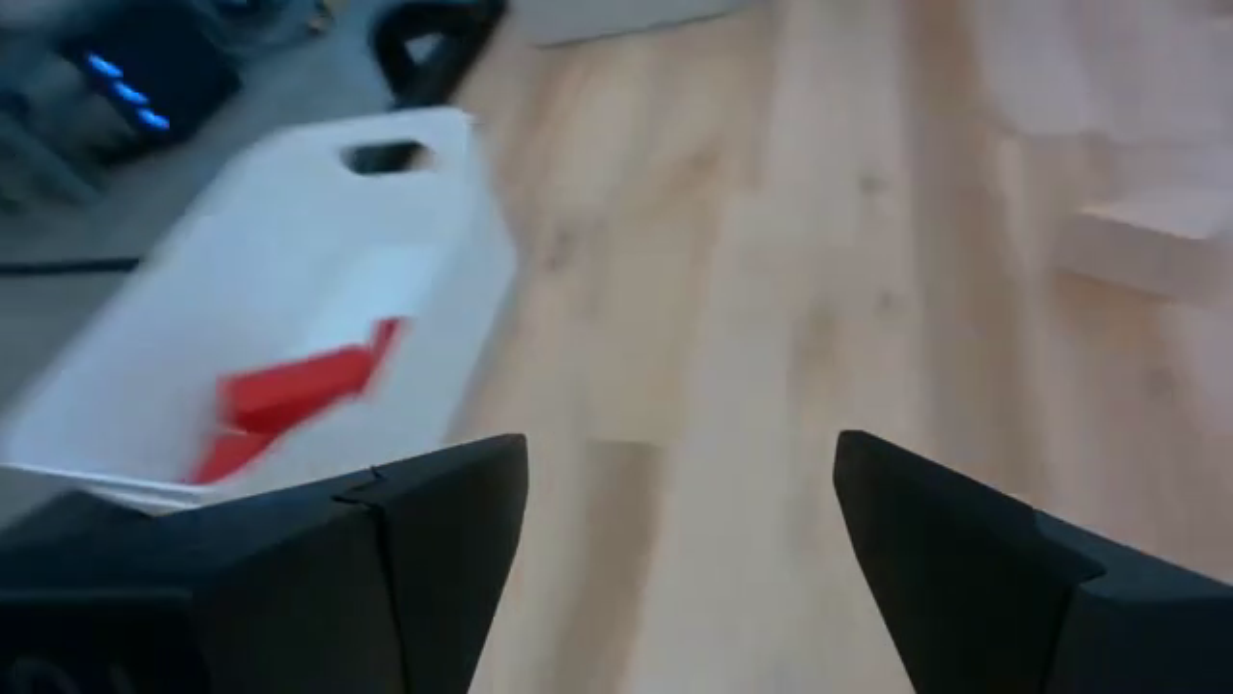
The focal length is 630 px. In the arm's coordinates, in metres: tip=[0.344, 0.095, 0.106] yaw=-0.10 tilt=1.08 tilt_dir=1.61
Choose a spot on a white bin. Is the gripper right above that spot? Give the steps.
White bin: at (311, 249)
Spot straight below the gripper: (750, 654)
Gap right in the image ~ -0.217 m
Gap up in the image ~ 0.219 m
Image right, in the arm's axes = (cos(yaw), sin(yaw)) = (cos(-0.10), sin(-0.10)) = (0.995, -0.100)
Image up, in the arm's axes = (-sin(yaw), cos(yaw)) = (0.100, 0.995)
Move = gap right * image right + gap up * image up = -0.217 * (0.995, -0.100) + 0.219 * (0.100, 0.995) = (-0.194, 0.240) m
New position = tip + move = (0.344, 0.095) + (-0.194, 0.240) = (0.150, 0.335) m
Length of the move = sqrt((-0.194)**2 + 0.240**2) = 0.309 m
Lined up (within 0.02 m)? 0.309 >= 0.02, so no
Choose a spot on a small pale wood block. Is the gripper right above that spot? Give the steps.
Small pale wood block: at (1141, 241)
Spot straight below the gripper: (750, 654)
Gap right in the image ~ 0.157 m
Gap up in the image ~ 0.119 m
Image right, in the arm's axes = (cos(yaw), sin(yaw)) = (cos(-0.10), sin(-0.10)) = (0.995, -0.100)
Image up, in the arm's axes = (-sin(yaw), cos(yaw)) = (0.100, 0.995)
Move = gap right * image right + gap up * image up = 0.157 * (0.995, -0.100) + 0.119 * (0.100, 0.995) = (0.168, 0.103) m
New position = tip + move = (0.344, 0.095) + (0.168, 0.103) = (0.512, 0.198) m
Length of the move = sqrt(0.168**2 + 0.103**2) = 0.197 m
Lined up (within 0.02 m)? 0.197 >= 0.02, so no
